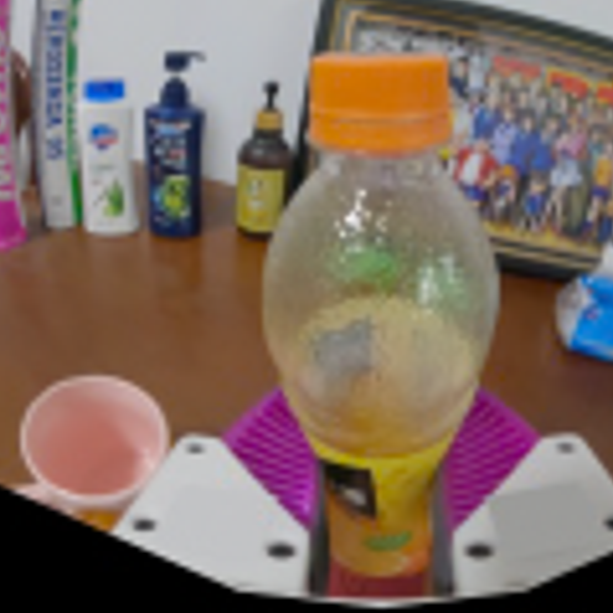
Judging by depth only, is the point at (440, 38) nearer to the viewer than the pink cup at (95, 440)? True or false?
False.
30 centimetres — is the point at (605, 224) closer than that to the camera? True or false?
False.
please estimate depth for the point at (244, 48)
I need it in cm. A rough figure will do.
63 centimetres.
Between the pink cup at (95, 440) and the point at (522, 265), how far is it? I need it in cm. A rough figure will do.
56 centimetres.
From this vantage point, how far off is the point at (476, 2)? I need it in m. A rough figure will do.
0.45 metres.
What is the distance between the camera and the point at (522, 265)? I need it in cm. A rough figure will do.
58 centimetres.
